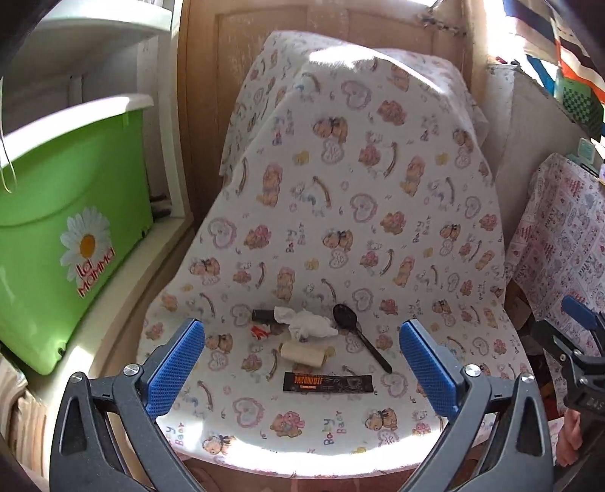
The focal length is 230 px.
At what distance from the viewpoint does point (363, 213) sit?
267 mm

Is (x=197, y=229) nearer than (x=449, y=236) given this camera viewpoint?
No

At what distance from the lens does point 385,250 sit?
28.7 cm

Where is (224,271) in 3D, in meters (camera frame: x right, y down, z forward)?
(-0.094, 0.024, 0.276)

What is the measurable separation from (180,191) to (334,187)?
1.116 ft

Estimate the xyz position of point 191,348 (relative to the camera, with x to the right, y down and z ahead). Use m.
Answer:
(-0.049, 0.043, 0.090)

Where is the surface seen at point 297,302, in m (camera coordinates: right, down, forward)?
(-0.005, 0.067, 0.312)

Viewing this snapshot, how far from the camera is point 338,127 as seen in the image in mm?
222

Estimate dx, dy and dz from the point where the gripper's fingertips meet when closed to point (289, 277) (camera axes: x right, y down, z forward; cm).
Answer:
(-1.5, -0.2, 17.4)

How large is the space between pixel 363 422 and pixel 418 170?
28.9 centimetres

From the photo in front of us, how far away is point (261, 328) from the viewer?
280 mm

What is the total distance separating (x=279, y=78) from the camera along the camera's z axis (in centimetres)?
26.0

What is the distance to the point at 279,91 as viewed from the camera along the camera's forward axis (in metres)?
0.247

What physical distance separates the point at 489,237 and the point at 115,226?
1.974 feet

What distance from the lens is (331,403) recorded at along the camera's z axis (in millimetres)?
211

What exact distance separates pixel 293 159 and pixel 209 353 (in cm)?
24.7

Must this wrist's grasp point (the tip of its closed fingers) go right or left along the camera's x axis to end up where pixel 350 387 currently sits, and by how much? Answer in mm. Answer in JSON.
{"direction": "right", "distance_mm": 55}

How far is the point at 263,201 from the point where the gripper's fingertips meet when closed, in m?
0.153

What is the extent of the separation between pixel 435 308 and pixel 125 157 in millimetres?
562

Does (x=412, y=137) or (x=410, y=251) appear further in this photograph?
(x=410, y=251)

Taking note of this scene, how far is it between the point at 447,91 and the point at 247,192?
1.002 ft

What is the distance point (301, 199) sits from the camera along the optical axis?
0.859 ft

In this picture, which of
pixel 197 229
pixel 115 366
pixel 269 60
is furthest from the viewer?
pixel 197 229

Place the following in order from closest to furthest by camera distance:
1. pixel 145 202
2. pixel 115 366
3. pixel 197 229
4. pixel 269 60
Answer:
1. pixel 115 366
2. pixel 269 60
3. pixel 145 202
4. pixel 197 229

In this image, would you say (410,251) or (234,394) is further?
(410,251)

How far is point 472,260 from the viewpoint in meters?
0.309

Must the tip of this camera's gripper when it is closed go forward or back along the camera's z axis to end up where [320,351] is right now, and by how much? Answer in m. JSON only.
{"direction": "forward", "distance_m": 0.114}
